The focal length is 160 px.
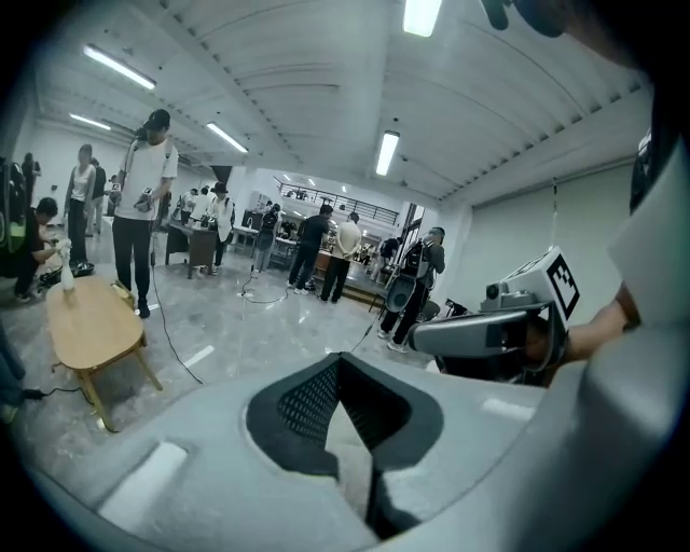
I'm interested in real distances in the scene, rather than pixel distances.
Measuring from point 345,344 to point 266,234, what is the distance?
263.2 centimetres

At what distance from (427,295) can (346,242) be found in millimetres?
1479

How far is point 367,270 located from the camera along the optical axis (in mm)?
5680

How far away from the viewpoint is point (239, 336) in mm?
1342

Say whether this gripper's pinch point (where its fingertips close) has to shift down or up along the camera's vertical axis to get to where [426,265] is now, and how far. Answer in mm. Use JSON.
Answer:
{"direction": "up", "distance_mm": 142}

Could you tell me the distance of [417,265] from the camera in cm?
177.6

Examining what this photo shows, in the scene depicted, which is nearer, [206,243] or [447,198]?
[206,243]

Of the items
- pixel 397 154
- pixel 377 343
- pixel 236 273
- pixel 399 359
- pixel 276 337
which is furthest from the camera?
pixel 236 273

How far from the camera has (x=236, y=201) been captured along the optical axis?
4.027m

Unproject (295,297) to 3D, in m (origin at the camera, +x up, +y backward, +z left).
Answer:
(-0.404, -2.725, 0.768)

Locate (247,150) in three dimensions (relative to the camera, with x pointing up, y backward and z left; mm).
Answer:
(2815, -2889, 2125)

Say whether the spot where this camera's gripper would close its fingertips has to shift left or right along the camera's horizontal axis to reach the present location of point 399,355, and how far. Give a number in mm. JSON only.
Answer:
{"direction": "right", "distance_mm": 719}

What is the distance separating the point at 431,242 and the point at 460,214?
174.4 cm

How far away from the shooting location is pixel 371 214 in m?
5.117

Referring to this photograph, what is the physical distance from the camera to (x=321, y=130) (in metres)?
2.302

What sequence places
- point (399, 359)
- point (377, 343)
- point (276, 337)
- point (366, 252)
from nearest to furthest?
point (276, 337) < point (399, 359) < point (377, 343) < point (366, 252)

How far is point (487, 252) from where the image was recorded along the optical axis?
6.672 ft

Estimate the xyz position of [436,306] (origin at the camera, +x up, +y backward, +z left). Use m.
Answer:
(-0.500, -2.222, -1.434)

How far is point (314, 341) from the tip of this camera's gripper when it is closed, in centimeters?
175.4

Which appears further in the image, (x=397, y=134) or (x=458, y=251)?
(x=458, y=251)

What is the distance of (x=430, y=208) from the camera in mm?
3668

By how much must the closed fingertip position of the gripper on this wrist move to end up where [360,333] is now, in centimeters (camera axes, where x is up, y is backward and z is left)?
(-77.7, -204.9, -26.6)

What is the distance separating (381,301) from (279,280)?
219.1cm

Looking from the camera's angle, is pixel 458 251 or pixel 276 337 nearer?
pixel 276 337

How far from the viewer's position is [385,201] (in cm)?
488.9

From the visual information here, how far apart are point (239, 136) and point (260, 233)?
2.368 meters

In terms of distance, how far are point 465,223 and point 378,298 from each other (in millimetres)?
2342
